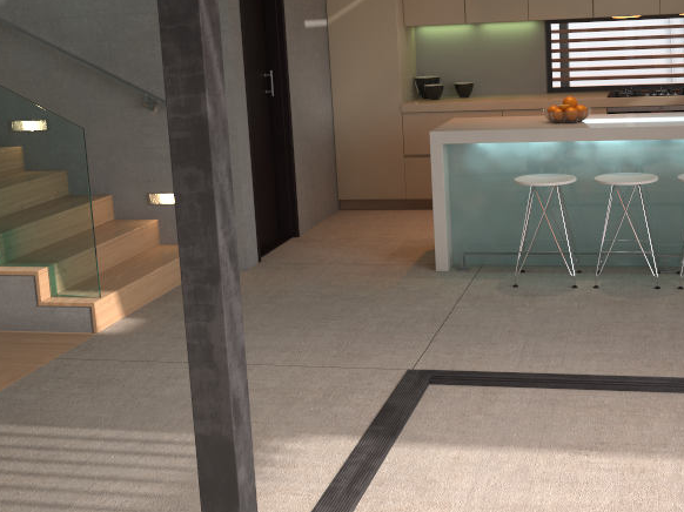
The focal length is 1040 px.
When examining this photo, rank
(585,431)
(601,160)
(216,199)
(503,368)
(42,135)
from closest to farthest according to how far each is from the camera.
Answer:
(216,199) → (585,431) → (503,368) → (42,135) → (601,160)

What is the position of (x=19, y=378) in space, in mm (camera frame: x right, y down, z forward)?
(-1535, 580, 5147)

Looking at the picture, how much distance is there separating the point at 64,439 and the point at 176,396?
0.56 meters

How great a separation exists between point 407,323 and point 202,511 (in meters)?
2.63

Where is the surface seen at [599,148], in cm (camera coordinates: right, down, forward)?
(160, -66, 632)

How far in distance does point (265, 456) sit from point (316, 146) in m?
4.62

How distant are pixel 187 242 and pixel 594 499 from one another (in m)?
1.66

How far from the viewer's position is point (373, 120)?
8.65m

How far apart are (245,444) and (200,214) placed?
0.70 metres

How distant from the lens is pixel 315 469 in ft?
12.8

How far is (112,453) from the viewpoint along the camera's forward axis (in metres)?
4.18

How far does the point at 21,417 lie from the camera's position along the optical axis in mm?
4637

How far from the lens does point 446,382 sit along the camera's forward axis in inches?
185

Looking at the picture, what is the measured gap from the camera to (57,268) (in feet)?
19.3

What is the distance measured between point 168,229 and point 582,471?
4.06 meters

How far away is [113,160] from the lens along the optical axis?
7130 mm

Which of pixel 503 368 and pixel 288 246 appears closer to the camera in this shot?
pixel 503 368

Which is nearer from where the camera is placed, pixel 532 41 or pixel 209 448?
pixel 209 448

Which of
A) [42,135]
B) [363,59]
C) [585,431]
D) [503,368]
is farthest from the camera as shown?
[363,59]

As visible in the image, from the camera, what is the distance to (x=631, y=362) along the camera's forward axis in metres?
4.75

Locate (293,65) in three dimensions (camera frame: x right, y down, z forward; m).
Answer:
(-0.37, -1.44, 7.80)

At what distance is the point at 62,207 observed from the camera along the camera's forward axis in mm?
5786

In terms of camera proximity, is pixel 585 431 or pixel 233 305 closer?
pixel 233 305
